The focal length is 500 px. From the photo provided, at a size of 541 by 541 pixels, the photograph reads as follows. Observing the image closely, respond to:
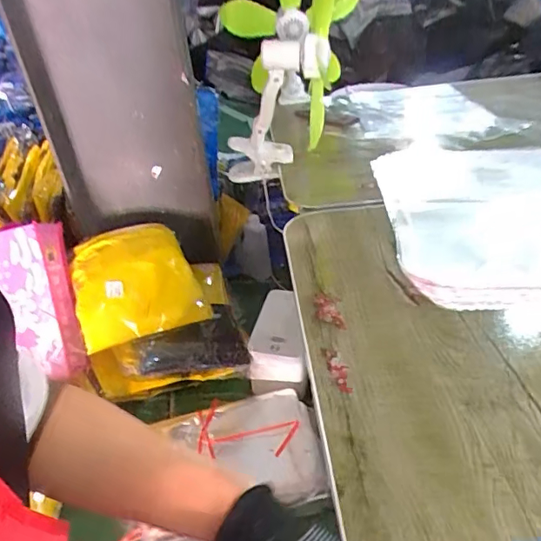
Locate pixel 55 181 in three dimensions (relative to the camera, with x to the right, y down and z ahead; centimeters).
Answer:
(-53.9, -22.3, 126.2)

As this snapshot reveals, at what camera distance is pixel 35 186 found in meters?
1.232

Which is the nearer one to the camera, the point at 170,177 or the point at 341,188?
the point at 341,188

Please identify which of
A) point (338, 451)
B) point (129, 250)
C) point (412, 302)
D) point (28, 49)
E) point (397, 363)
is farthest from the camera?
point (129, 250)

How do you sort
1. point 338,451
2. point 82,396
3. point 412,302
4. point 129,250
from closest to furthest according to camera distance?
point 82,396
point 338,451
point 412,302
point 129,250

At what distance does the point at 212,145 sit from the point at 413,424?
81.2 centimetres

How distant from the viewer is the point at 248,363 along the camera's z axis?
1016mm

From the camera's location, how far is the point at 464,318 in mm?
597

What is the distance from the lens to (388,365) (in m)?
0.573

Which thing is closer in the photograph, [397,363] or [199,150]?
[397,363]

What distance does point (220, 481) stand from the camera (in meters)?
0.337

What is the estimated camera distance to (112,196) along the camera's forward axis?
1108mm

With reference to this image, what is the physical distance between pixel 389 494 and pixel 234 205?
927 mm

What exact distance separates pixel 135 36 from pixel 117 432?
2.380ft

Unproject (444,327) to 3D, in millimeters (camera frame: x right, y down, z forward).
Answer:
(204, 67, 592)

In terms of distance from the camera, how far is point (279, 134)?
4.072ft

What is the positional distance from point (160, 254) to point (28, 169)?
47.1cm

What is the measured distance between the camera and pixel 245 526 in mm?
318

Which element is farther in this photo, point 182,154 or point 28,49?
point 182,154

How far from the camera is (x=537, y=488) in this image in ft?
1.425

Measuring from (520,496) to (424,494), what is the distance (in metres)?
0.080

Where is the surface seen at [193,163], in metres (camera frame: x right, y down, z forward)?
(-0.160, -0.224, 1.050)

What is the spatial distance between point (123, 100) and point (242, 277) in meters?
0.543
